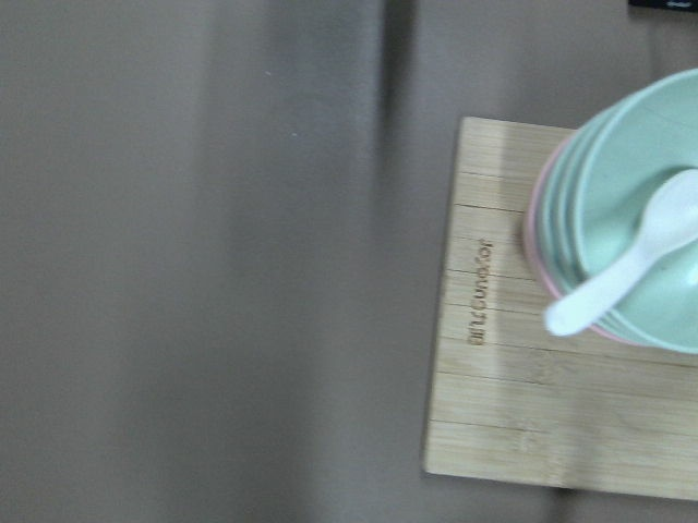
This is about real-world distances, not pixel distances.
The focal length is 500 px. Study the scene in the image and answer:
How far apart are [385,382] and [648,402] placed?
0.567 ft

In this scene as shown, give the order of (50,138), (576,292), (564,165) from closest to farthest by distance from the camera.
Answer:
(576,292) → (564,165) → (50,138)

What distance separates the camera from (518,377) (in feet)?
1.08

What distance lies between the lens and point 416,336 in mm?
340

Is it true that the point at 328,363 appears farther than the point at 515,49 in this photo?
No

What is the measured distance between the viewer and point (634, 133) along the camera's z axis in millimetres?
268

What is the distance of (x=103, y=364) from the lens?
1.102 ft

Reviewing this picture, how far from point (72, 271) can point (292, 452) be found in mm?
192

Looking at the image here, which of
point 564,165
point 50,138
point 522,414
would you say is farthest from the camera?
point 50,138

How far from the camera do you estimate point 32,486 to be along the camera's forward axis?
32.6 cm

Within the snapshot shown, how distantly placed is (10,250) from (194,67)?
0.18m

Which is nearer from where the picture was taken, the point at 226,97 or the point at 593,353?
the point at 593,353

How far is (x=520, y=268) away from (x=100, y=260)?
0.28m

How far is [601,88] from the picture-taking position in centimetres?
36.4

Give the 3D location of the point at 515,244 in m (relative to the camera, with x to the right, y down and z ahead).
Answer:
(0.111, -0.010, 0.338)

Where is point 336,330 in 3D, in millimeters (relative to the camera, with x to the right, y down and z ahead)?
(-9, 48, 340)

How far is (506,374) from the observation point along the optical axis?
12.97 inches

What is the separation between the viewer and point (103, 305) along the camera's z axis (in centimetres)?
34.0

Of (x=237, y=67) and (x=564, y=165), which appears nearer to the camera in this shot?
(x=564, y=165)

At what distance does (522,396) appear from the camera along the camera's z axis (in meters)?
0.33

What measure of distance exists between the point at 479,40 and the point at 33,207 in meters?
0.34

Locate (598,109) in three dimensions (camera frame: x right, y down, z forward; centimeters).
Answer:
(17.8, -10.8, 36.2)

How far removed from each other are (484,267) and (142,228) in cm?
23.4
